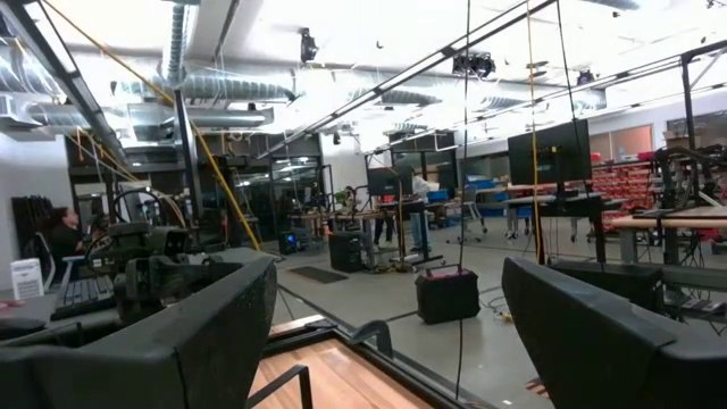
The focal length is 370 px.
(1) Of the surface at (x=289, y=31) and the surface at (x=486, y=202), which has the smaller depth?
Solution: The surface at (x=289, y=31) is closer to the camera.
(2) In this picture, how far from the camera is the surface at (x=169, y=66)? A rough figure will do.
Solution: Around 3.6 meters.
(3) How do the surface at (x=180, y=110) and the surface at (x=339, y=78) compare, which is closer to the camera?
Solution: That would be the surface at (x=180, y=110).
